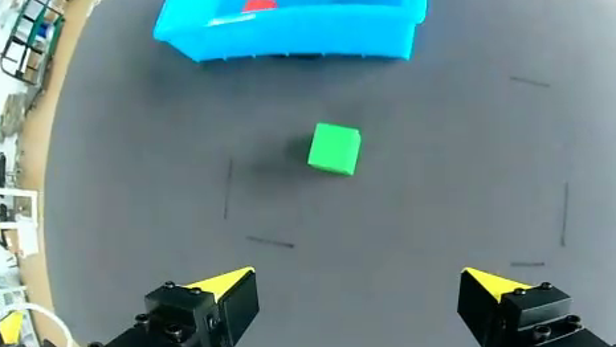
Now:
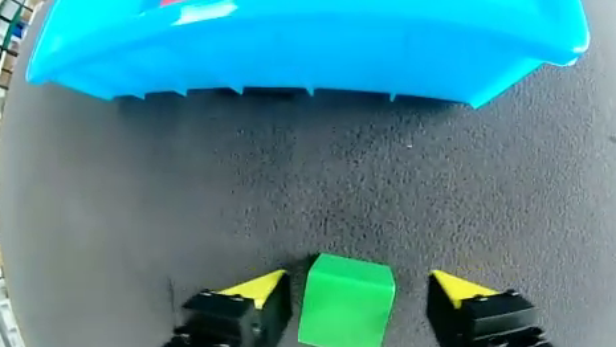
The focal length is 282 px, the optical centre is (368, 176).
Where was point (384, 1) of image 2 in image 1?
[346, 11]
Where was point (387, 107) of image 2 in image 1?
[362, 62]
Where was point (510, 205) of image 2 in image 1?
[432, 111]
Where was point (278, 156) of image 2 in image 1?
[306, 86]
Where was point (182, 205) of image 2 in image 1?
[247, 115]
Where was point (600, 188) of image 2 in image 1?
[504, 108]
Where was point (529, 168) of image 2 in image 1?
[444, 92]
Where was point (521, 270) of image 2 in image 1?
[443, 150]
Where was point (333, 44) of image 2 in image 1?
[332, 28]
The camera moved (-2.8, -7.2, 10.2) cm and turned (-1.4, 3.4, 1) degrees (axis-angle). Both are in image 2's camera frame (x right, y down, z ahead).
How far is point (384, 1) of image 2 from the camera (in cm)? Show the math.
Same point in image 1: (346, 11)
Lens distortion: too large to triangulate
Depth by eye ≈ 4.8 cm
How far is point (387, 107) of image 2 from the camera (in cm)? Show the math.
Same point in image 1: (362, 62)
Lens distortion: too large to triangulate
Depth by eye ≈ 11.8 cm
